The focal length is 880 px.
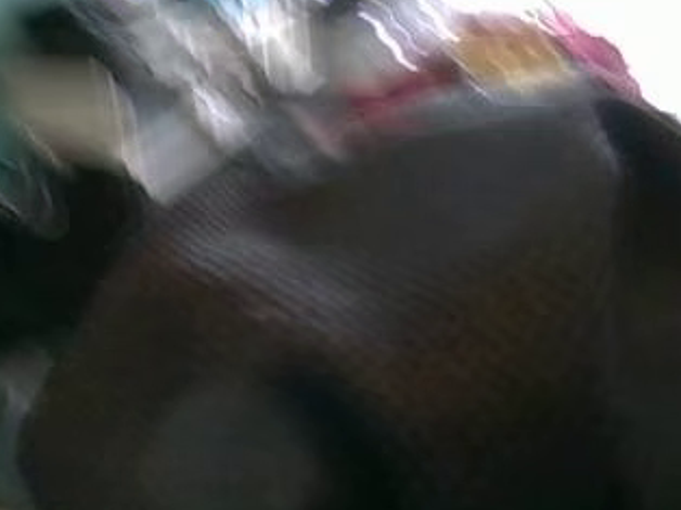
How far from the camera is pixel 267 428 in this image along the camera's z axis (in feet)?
0.324

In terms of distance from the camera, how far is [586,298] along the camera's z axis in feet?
0.357

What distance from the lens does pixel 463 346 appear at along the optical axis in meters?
0.091

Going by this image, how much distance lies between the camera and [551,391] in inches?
4.05

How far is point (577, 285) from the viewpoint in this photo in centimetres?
10.8

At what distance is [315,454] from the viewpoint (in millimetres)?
95

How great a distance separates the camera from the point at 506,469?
99 mm

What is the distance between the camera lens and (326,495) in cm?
10.0
